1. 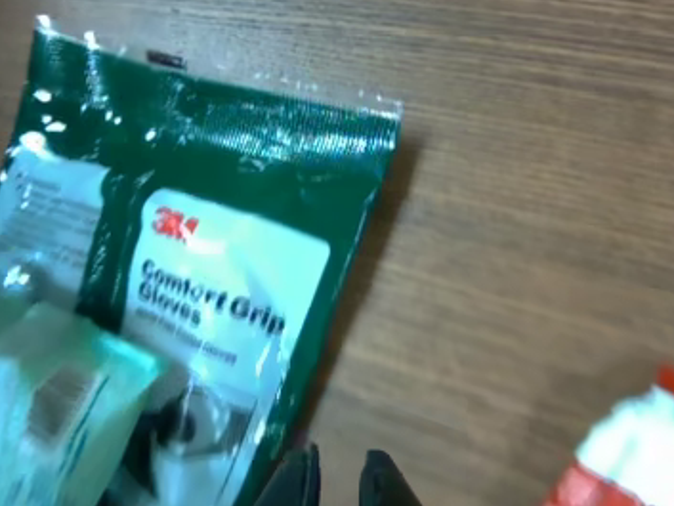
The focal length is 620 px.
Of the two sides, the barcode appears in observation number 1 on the left.
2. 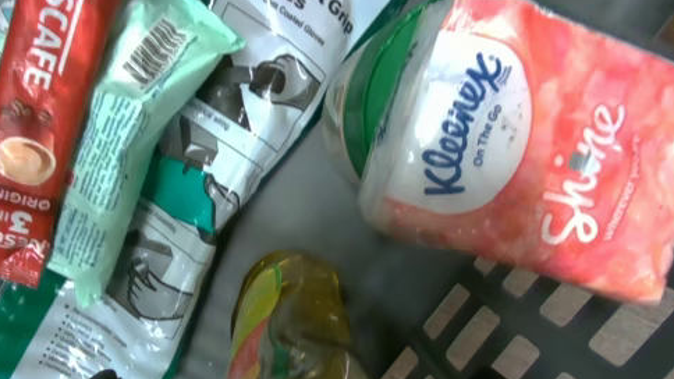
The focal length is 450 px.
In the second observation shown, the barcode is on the left.
